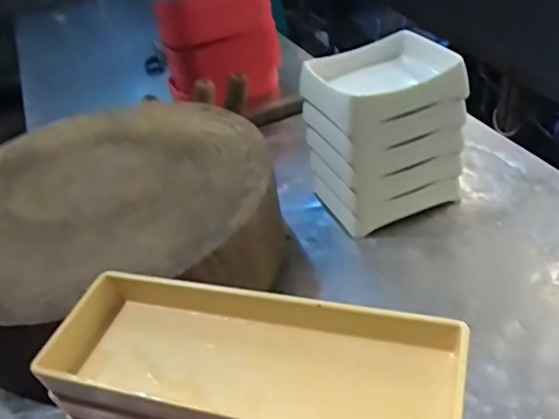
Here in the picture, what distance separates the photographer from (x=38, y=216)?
2.146 ft

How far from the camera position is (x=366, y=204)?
2.117ft

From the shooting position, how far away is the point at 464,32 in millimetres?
1582

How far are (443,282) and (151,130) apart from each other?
40.2 centimetres

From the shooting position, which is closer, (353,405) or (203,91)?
(353,405)

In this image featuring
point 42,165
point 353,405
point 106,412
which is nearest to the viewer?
point 353,405

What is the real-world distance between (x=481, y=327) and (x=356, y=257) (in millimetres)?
160

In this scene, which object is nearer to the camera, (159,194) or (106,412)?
(106,412)

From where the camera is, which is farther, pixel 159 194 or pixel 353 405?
pixel 159 194

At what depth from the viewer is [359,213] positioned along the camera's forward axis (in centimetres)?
65.1

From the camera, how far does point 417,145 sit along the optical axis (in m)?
0.630

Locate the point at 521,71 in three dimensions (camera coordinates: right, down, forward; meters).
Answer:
(0.610, -0.349, 1.403)

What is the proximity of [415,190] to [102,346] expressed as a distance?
403 mm

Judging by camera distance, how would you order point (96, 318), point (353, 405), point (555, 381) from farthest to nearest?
point (555, 381) → point (96, 318) → point (353, 405)

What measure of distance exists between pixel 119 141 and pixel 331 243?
0.296 m

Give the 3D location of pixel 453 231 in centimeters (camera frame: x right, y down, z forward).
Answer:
(20.8, 2.7, 66.8)

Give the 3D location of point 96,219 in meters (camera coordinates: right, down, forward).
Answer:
(-0.188, 0.011, 0.570)

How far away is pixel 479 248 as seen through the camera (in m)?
0.639

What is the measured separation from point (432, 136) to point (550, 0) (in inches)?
37.99

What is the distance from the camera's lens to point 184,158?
65.1 cm

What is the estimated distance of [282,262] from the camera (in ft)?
2.142

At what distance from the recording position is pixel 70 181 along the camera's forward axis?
2.195ft

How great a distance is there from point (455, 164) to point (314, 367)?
0.399 m
